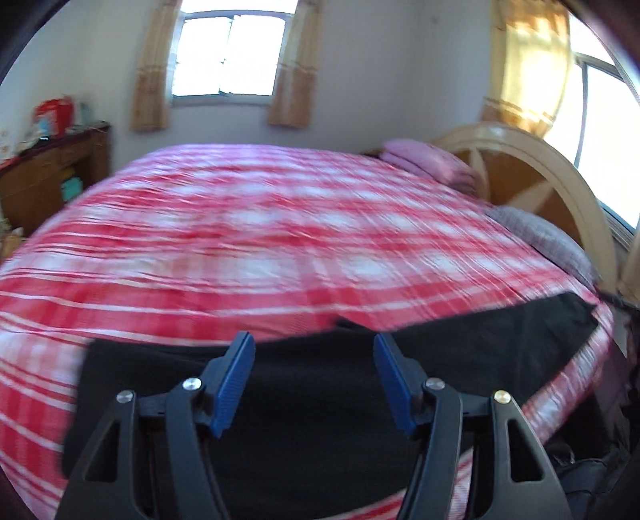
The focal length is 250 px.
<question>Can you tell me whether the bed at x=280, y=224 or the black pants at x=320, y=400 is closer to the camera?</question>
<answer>Of the black pants at x=320, y=400 and the bed at x=280, y=224, the one nearer the lens is the black pants.</answer>
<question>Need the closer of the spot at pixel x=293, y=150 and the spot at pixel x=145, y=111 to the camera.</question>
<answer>In the comparison between the spot at pixel x=293, y=150 and the spot at pixel x=145, y=111, the closer to the camera is the spot at pixel x=293, y=150.</answer>
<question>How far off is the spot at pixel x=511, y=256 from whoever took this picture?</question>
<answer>The spot at pixel x=511, y=256 is at a depth of 54.9 cm.</answer>
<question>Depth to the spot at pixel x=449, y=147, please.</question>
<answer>The spot at pixel x=449, y=147 sits 144.5 cm from the camera.</answer>
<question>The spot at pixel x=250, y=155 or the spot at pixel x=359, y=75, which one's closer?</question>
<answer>Checking the spot at pixel x=359, y=75 against the spot at pixel x=250, y=155, the one with less depth is the spot at pixel x=250, y=155.</answer>
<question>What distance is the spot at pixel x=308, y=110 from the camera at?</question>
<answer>From the viewpoint of this photo, the spot at pixel x=308, y=110 is 183.0 cm away.</answer>
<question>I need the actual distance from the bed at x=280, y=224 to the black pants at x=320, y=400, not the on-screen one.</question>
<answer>The bed at x=280, y=224 and the black pants at x=320, y=400 sit about 30.9 cm from each other.</answer>
